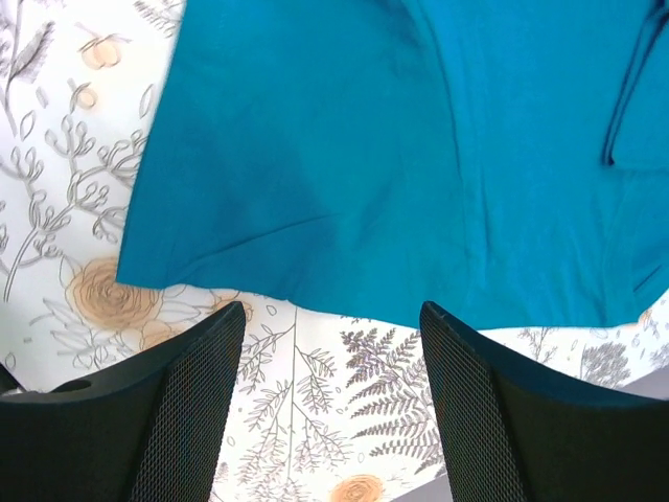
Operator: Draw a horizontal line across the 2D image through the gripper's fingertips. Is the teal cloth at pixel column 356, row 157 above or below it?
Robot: above
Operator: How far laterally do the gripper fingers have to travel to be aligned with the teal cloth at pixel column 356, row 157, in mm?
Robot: right: 12 millimeters
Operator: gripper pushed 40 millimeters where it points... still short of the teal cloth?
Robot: yes
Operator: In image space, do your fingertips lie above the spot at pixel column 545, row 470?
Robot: yes
